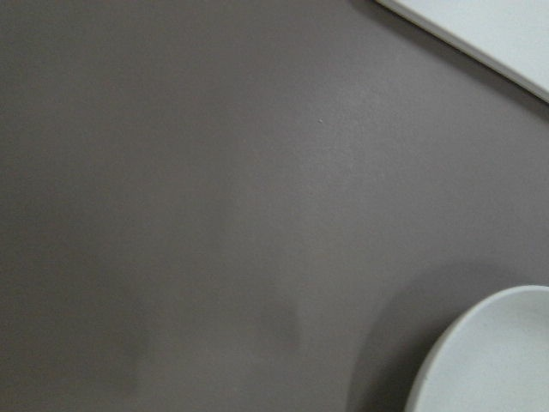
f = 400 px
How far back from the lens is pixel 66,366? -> 6.4in.
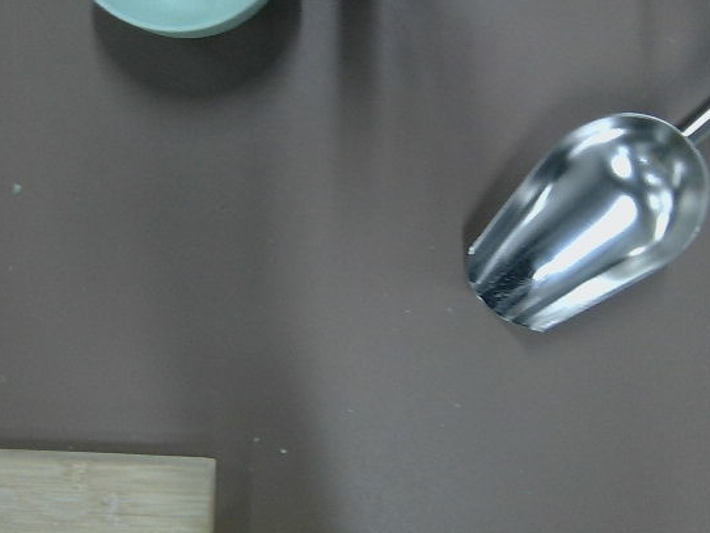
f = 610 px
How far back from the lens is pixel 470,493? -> 15.8in.
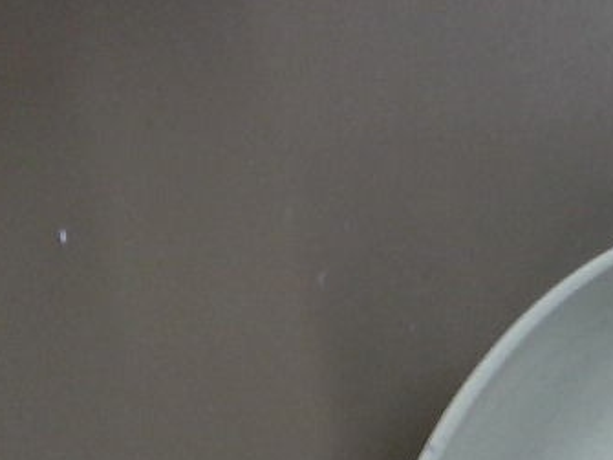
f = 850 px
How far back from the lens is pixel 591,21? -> 8.2in.
